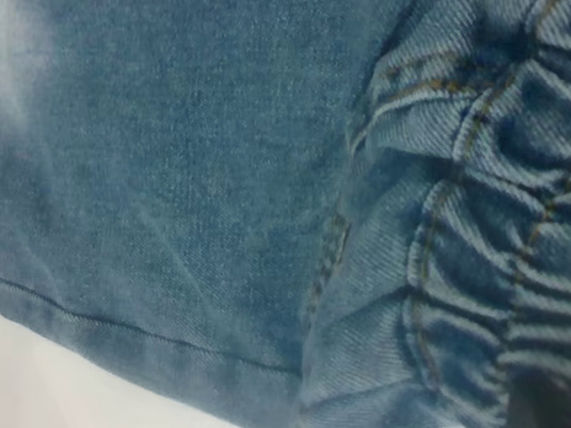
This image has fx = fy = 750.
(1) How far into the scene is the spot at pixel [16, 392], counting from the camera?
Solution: 35.5 centimetres
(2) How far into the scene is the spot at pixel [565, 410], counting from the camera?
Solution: 10.8 centimetres
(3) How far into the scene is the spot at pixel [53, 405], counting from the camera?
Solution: 33.9 centimetres
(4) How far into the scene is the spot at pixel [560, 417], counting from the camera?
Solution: 10.6 centimetres
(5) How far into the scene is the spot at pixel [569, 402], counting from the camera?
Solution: 11.1 centimetres
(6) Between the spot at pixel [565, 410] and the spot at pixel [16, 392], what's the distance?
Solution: 30.3 centimetres
